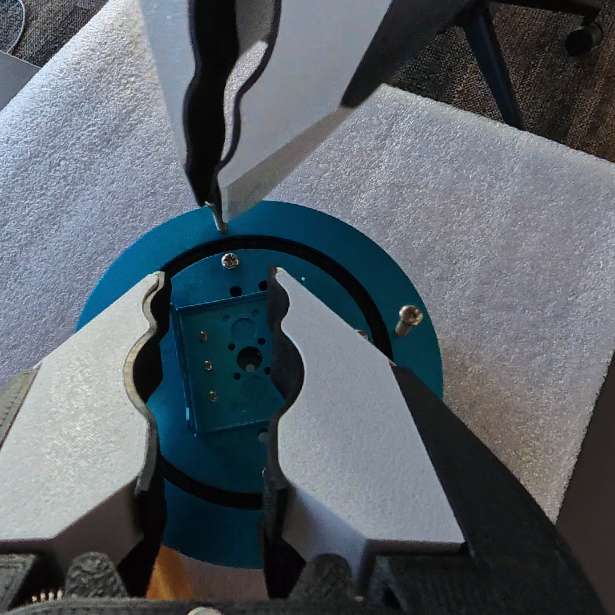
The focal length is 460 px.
How far is the small blue bracket seen at (227, 367) to the white foam sheet seen at (504, 219)? (Unit: meters)
Answer:
It comes to 0.132 m.
Straight-line distance, the spot at (338, 324) to the spot at (292, 410)? (Unit: meters)
Answer:
Somewhere around 0.031 m.
From this vantage point, how far off is the spot at (163, 356)? (Unit: meters)
Answer:
The camera is 0.143 m from the spot at (163, 356).
Now determine: the small blue bracket seen at (227, 367) or the white foam sheet seen at (504, 219), which is farther from the camera?
Answer:
It's the white foam sheet.
Give me the range from the camera to the spot at (397, 396). (Unit: meters)
Answer:
0.091 m from the camera.
What's the difference between how far the spot at (4, 177) is and how far the spot at (292, 410) is from the camera? (Unit: meters)
Answer:
0.105 m behind.
Depth reading at the spot at (338, 324)? (Unit: meters)
Answer:
Estimated at 0.110 m.
Which is more close to camera, the spot at (251, 176) or the spot at (126, 20)?
Answer:
The spot at (251, 176) sits closer.
